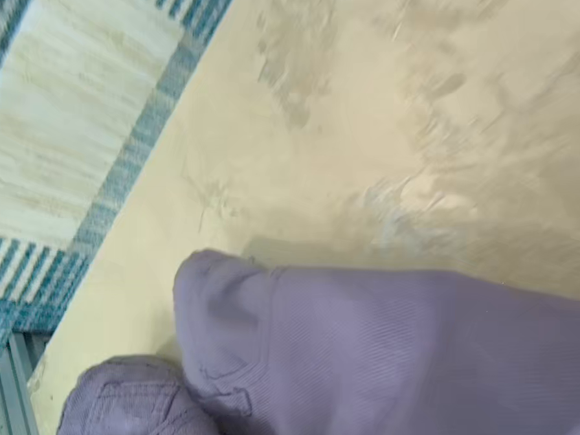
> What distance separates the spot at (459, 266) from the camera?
19.9 centimetres
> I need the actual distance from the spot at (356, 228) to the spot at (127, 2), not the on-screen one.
32.1 centimetres
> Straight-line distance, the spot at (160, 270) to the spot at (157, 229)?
3.7 centimetres
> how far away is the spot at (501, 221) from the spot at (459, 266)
2.8 centimetres
